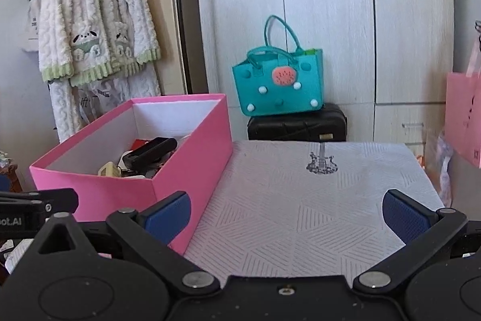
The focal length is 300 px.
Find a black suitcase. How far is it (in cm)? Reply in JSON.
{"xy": [326, 124], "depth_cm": 105.1}
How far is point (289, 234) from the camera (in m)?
0.338
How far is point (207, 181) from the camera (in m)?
0.403
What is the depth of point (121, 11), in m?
1.099
